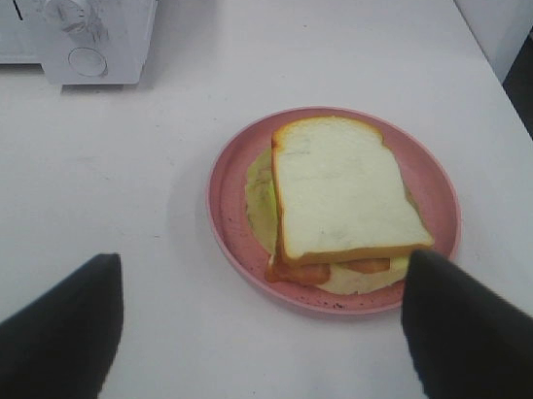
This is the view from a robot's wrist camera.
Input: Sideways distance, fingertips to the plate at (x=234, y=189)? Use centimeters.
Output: 1.9 cm left.
